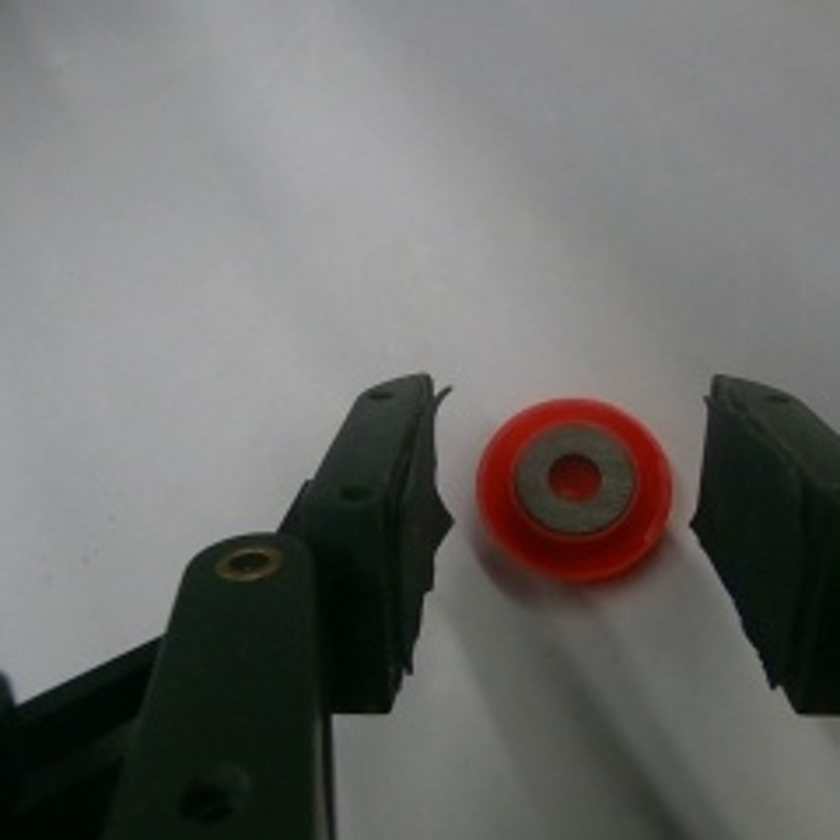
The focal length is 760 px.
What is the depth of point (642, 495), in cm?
11.4
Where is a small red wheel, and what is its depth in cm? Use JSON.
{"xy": [575, 474], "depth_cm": 11.7}
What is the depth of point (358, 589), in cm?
7.1
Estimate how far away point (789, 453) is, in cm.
7.5
